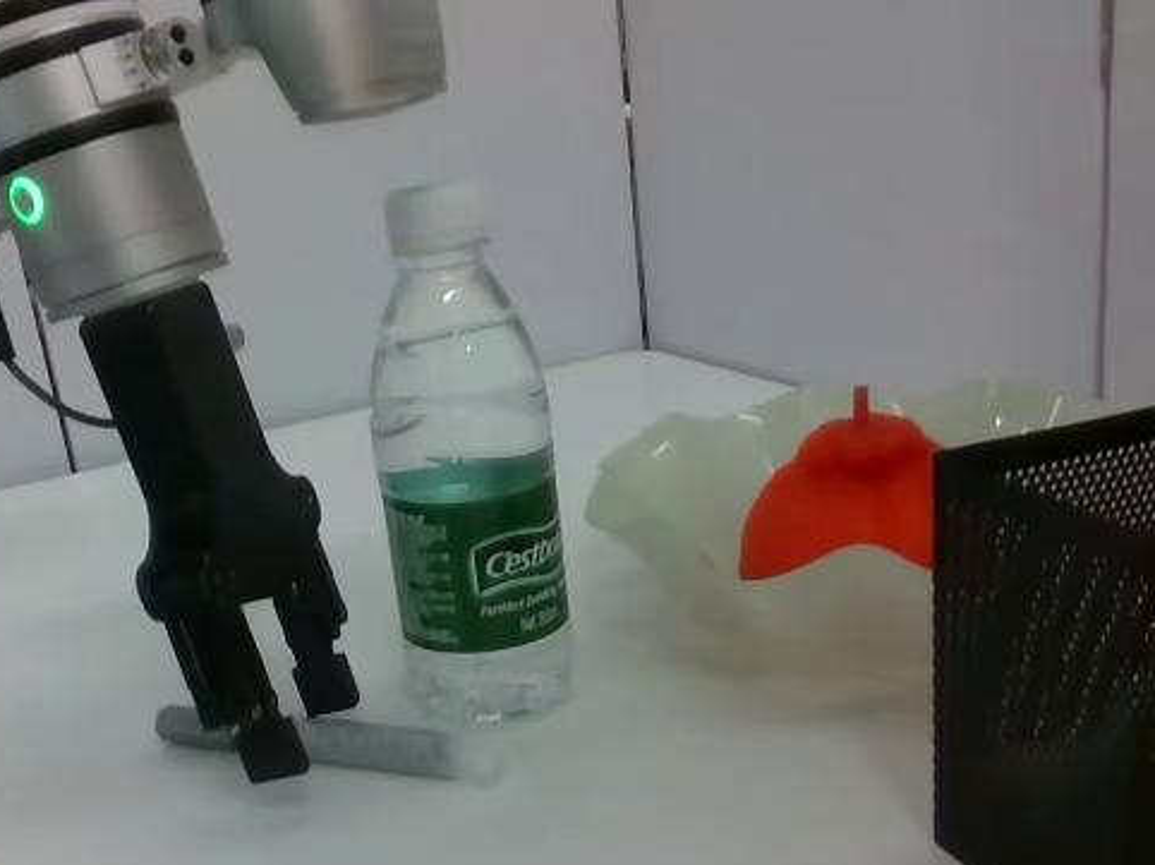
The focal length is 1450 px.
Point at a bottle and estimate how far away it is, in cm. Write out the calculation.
Position in the image: (468, 468)
Edges: (435, 186), (491, 720)
Span in the image = sqrt((491 - 435)^2 + (720 - 186)^2) = 537 px
Physical span ≈ 17.6 cm
Depth = focal length * physical span / span in the image = 1450 * 17.6 / 537 = 47.5 cm
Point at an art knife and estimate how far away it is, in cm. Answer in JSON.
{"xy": [389, 746], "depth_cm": 46.7}
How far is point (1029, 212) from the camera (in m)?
0.652
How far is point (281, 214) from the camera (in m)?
0.900
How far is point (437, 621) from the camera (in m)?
0.484
